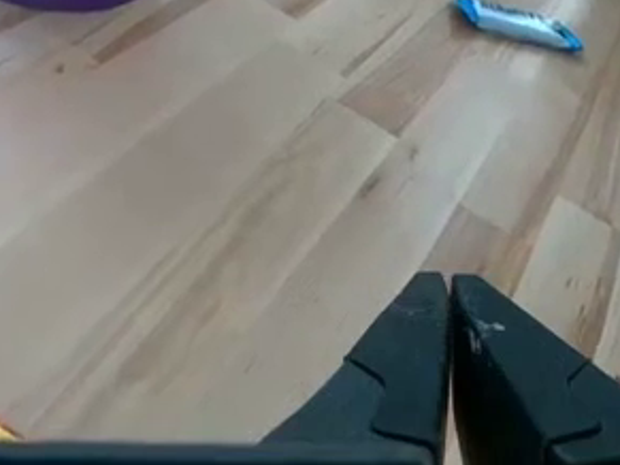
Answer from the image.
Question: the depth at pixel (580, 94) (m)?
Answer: 0.436 metres from the camera.

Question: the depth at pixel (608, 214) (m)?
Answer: 0.367 metres from the camera.

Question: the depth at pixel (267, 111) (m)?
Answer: 0.347 metres from the camera.

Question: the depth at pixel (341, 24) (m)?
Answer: 0.411 metres from the camera.

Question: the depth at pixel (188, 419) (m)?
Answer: 0.243 metres from the camera.

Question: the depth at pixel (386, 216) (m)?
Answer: 0.324 metres from the camera.

